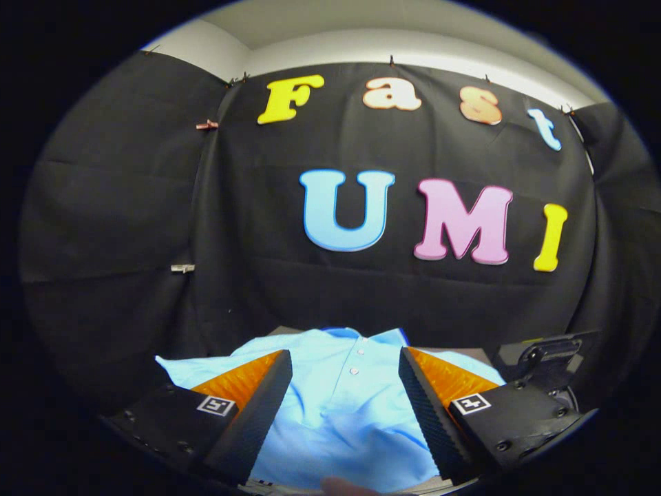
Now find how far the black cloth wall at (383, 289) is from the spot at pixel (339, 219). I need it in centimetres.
Around 34.1 cm, point to point.
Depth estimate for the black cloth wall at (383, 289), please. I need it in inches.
31.2 in, roughly.
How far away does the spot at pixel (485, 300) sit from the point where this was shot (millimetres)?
Roughly 694 mm.
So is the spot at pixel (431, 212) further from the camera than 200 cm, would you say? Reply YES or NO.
NO.
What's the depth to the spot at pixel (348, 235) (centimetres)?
Approximately 80.9 cm.
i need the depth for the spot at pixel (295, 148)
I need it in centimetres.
Somewhere near 83.3 cm.
